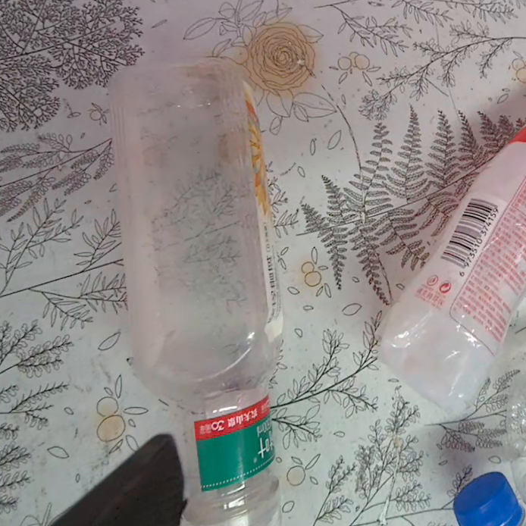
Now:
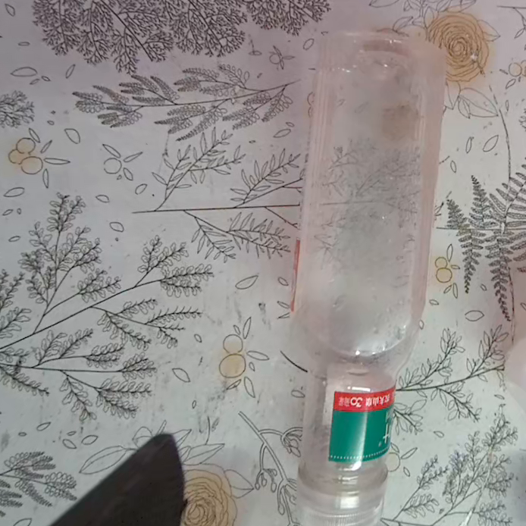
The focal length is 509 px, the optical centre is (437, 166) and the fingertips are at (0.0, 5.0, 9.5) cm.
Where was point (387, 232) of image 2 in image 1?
[244, 252]
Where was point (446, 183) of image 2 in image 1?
[297, 189]
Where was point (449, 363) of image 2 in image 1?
[335, 362]
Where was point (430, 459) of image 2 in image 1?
[335, 461]
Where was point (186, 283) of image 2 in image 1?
[46, 359]
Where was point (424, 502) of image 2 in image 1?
[338, 504]
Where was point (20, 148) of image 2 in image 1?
out of view
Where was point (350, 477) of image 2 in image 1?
[235, 501]
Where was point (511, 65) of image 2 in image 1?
[340, 60]
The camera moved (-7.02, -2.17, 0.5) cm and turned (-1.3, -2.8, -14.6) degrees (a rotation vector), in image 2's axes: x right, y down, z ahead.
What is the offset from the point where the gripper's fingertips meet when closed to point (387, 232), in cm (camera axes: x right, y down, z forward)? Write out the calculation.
Same point in image 1: (244, 252)
Lens distortion: small
Without the rotation = (244, 252) rotated by (1.3, 2.8, 14.6) degrees = (259, 192)
Shift in x = 259 - 387 = -128 px
Pixels from centre = 259 - 437 = -178 px
Depth = (focal length * move right - pixels from centre * move ahead) / shift = (509 * (-7.02) - (-178) * 0.5) / (-128) = (-3573.18 - (-89)) / (-128) = -3484.18 / (-128) = 27.2 cm
Right of the camera: about -2.7 cm
Down from the camera: about 3.3 cm
Offset = (right, down, depth) - fingertips = (-2.7, 3.3, 27.2) - (0.0, 5.0, 9.5) = (-2.7, -1.7, 17.7) cm
Between the fingers? no
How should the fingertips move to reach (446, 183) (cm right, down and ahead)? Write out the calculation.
Same point in image 1: (297, 189)
Lens distortion: small
Without the rotation = (297, 189) rotated by (1.3, 2.8, 14.6) degrees = (323, 145)
Shift in x = 323 - 446 = -123 px
Pixels from centre = 323 - 437 = -114 px
Depth = (focal length * move right - pixels from centre * move ahead) / shift = (509 * (-7.02) - (-114) * 0.5) / (-123) = (-3573.18 - (-57)) / (-123) = -3516.18 / (-123) = 28.6 cm
Right of the camera = (x - centre x) * depth / focal length = (446 - 437) * 28.6 / 509 = 0.5 cm
Down from the camera = (y - centre y) * depth / focal length = (183 - 166) * 28.6 / 509 = 1.0 cm
Offset = (right, down, depth) - fingertips = (0.5, 1.0, 28.6) - (0.0, 5.0, 9.5) = (0.5, -4.0, 19.1) cm
Between the fingers? no
